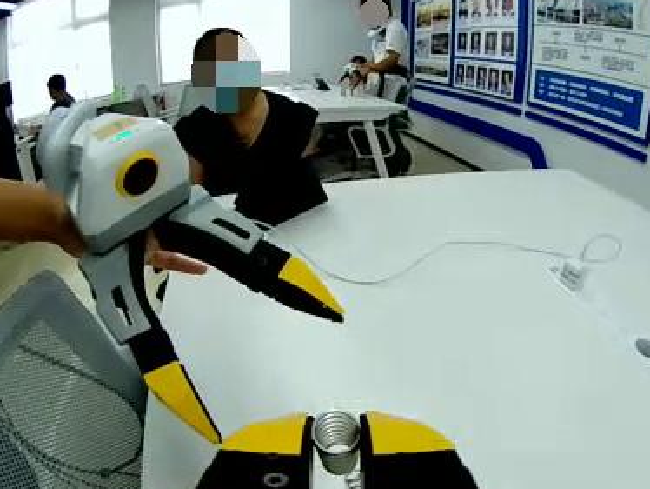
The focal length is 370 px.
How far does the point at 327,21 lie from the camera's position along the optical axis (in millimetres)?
4021

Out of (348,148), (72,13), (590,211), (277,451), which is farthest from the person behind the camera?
(72,13)

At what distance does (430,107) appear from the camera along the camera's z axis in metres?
4.052

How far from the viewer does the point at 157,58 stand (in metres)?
3.796

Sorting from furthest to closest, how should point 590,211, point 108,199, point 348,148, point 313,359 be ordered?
point 348,148, point 590,211, point 313,359, point 108,199

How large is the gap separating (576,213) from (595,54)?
190.3 centimetres

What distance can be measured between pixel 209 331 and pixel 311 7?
15.216 feet

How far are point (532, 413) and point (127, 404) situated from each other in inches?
16.57

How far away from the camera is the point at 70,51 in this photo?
3392 mm

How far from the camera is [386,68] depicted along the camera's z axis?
101.83 inches

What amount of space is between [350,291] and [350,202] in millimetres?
315

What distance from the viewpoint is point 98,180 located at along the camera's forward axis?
6.09 inches

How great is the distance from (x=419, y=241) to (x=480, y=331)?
23.4 centimetres

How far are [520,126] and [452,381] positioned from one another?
2.940m

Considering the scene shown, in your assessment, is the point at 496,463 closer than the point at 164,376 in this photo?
No

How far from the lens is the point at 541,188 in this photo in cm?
85.5

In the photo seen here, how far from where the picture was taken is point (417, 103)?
4316 mm

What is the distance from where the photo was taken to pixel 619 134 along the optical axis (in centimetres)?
166.8

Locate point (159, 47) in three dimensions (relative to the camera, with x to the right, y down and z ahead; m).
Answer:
(-2.081, -2.419, 3.740)

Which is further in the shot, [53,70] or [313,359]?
[53,70]

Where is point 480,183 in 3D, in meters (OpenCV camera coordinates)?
(0.402, -0.158, 0.882)

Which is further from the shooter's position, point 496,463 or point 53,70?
point 53,70

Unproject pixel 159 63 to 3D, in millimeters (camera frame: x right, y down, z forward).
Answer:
(-2087, -2236, 3832)
